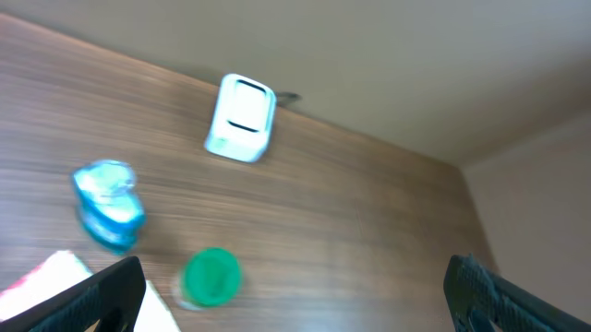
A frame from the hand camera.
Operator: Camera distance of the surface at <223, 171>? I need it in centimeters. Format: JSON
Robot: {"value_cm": 51.1}
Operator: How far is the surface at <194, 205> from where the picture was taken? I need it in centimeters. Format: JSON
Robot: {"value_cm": 45.9}
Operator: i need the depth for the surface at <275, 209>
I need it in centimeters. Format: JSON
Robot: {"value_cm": 53.2}
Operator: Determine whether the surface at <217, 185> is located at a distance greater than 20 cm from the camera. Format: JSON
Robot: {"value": true}
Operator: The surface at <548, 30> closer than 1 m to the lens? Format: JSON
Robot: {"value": true}
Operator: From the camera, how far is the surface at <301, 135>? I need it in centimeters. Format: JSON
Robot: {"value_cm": 65.2}
